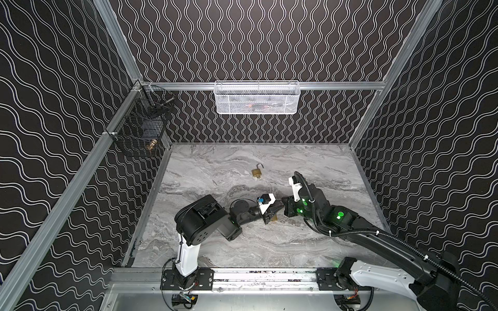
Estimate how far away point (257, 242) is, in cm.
85.5
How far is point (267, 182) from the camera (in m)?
1.051
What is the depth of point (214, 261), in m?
0.805
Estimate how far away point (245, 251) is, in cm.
83.2
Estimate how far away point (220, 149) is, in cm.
121.5
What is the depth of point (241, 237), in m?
0.868
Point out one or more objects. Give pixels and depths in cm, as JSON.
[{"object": "aluminium base rail", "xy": [227, 283], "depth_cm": 75.9}]
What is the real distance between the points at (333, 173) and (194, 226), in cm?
85.5
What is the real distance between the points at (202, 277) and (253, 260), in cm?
21.3
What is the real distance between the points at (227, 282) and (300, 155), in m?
0.776
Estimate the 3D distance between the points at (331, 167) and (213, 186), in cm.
67.9
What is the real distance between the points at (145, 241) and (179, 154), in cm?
51.8
